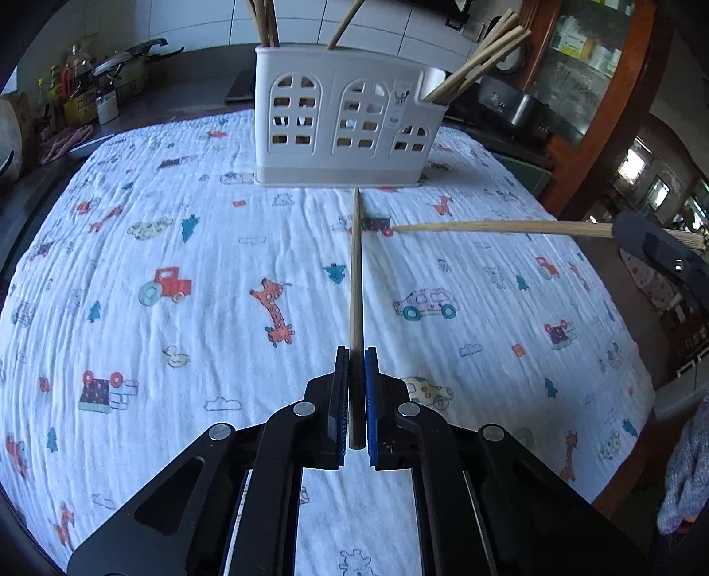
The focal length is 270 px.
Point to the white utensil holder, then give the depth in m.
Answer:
(341, 124), 0.221 m

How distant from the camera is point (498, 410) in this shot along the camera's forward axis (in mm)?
156

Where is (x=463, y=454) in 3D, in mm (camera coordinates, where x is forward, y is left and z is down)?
(65, -31, 49)

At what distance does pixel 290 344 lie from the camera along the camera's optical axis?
162 mm

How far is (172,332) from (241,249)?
0.083 m

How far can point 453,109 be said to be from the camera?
0.762 m

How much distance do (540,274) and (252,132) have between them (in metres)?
0.425

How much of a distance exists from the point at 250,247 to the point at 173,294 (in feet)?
0.233

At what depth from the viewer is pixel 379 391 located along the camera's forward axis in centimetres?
8.9

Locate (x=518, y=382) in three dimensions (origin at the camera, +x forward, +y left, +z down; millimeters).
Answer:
(172, -121, 72)

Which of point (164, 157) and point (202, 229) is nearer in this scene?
point (202, 229)

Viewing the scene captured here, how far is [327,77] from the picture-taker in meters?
0.178

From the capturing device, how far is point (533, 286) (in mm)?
242

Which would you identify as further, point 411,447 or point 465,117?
point 465,117

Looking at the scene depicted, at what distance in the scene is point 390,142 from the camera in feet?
0.819

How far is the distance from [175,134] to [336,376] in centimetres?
44.9

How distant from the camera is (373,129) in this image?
0.232 m

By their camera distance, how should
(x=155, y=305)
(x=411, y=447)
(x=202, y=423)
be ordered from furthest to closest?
(x=155, y=305) → (x=202, y=423) → (x=411, y=447)
